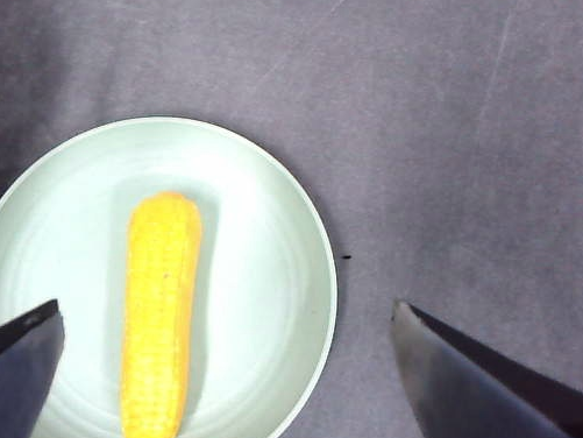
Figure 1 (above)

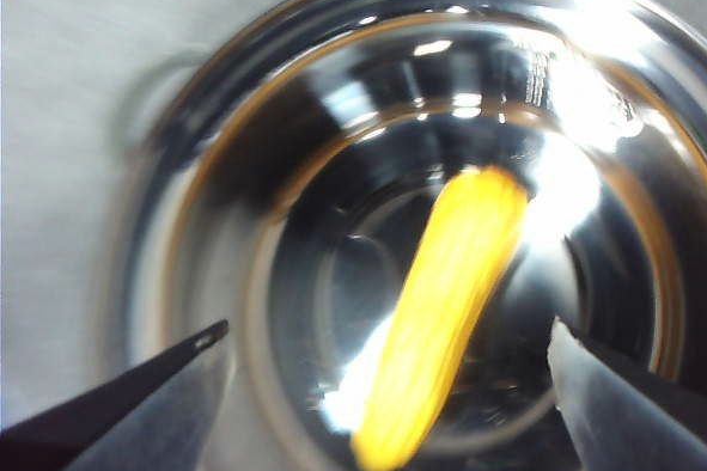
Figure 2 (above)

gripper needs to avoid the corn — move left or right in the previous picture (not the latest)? right
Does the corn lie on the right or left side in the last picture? right
